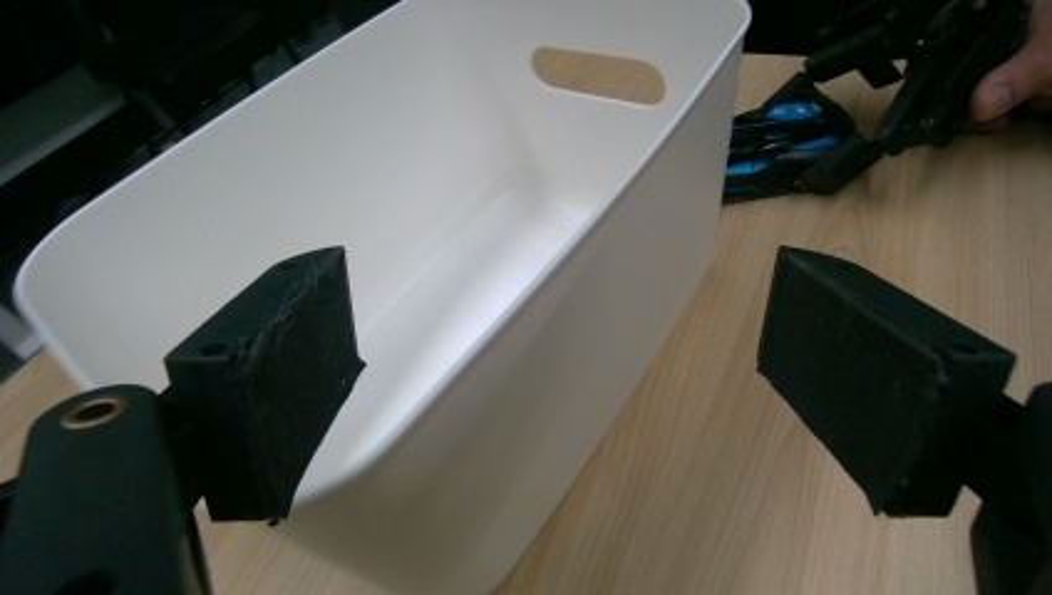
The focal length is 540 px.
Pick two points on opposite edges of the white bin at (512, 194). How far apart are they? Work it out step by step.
Actual span: about 21.8 cm
Edges: (266, 87), (646, 366)
Span in the image = sqrt((646 - 266)^2 + (366 - 87)^2) = 471 px
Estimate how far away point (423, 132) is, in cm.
32.4
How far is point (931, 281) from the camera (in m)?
0.283
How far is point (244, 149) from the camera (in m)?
0.243
